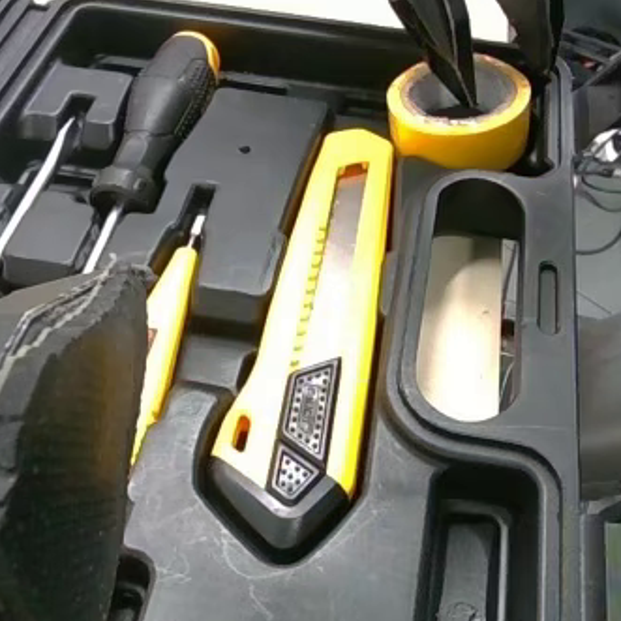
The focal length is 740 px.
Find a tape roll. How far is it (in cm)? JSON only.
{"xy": [438, 132], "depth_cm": 23.5}
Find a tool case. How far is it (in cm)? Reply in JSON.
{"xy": [462, 601], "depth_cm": 17.4}
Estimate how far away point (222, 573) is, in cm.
16.2
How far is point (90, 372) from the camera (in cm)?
7.5
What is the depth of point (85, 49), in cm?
27.5
